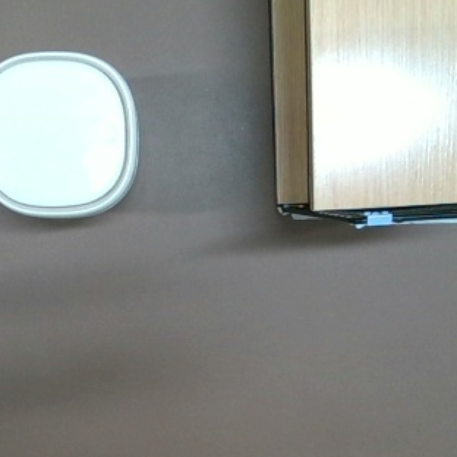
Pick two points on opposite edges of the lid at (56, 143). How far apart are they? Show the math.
Actual size ≈ 13.0 cm
Endpoints: (56, 53), (56, 217)
Apparent size = 217 − 53 = 164 px
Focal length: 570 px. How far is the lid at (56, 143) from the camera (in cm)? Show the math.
Depth = focal length × actual size ÷ apparent size = 570 × 13.0 ÷ 164 = 45.2 cm
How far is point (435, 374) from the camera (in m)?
0.632
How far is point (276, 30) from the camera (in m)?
0.555
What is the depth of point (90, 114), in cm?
45.5
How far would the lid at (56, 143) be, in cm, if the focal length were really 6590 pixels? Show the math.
Depth = focal length × actual size ÷ apparent size = 6590 × 13.0 ÷ 164 = 522.4 cm
